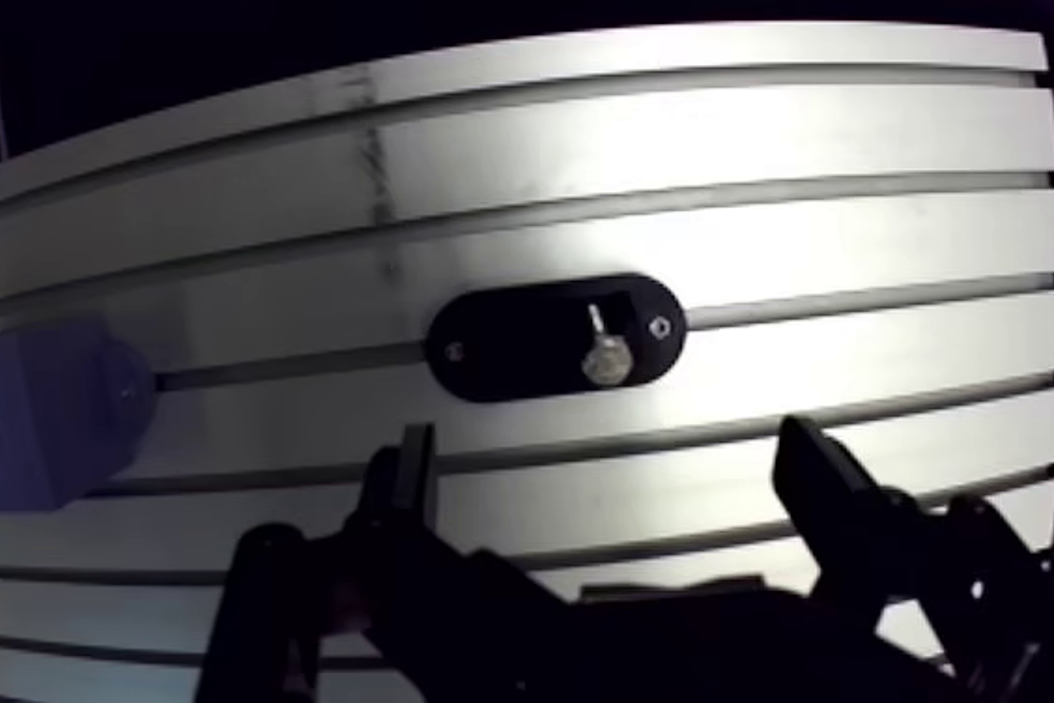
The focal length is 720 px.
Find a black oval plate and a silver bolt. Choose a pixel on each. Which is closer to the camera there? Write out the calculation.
Black oval plate: pixel (520, 346), depth: about 27.5 cm
Silver bolt: pixel (600, 359), depth: about 24.0 cm
Compare the depths: 24.0 < 27.5
Answer: silver bolt
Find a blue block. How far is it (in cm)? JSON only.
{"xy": [25, 416], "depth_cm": 24.3}
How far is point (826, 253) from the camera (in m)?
0.277
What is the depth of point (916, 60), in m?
0.259
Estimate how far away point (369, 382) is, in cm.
30.2
